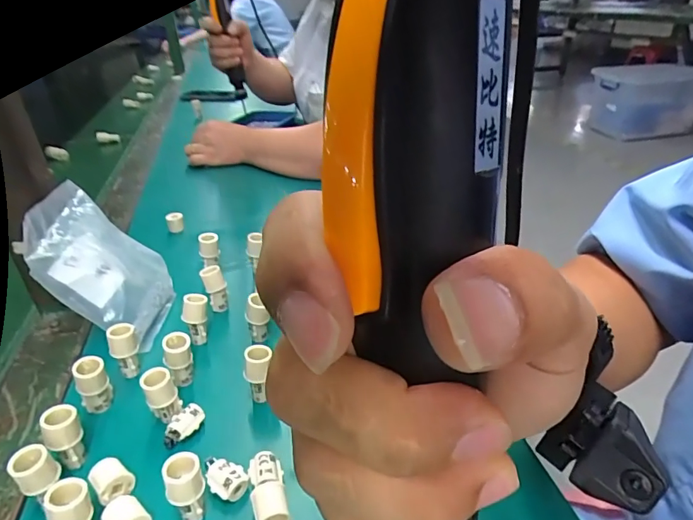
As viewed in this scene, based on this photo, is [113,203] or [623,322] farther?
[113,203]

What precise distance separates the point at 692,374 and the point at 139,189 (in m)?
0.66

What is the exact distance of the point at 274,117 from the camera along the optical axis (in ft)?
3.32

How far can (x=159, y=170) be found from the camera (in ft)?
2.45

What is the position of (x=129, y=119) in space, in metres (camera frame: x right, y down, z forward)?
(-0.590, -0.382, 1.251)

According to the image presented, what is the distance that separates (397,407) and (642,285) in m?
0.25

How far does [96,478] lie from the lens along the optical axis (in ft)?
0.88

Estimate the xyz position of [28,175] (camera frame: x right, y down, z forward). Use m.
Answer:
(-0.580, -0.155, 0.839)

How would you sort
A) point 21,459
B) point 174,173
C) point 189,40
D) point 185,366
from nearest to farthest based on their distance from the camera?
point 21,459, point 185,366, point 174,173, point 189,40

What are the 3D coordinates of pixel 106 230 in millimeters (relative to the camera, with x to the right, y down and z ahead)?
(-216, -26, 413)

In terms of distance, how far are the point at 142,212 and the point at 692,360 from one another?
600 millimetres

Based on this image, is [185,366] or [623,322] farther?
[185,366]

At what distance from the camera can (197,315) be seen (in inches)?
14.74

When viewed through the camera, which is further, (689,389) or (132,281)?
(132,281)

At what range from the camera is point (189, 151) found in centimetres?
75.6

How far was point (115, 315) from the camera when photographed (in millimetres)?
376

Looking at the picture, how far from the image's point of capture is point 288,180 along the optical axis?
70.5 centimetres

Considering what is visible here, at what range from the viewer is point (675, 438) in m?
0.27

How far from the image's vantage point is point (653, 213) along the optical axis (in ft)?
0.85

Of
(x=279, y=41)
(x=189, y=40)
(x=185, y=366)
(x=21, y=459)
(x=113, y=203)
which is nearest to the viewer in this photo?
(x=21, y=459)

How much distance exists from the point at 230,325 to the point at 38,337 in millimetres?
160

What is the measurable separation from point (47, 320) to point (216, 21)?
587 mm

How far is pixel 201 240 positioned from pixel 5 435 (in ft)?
0.73
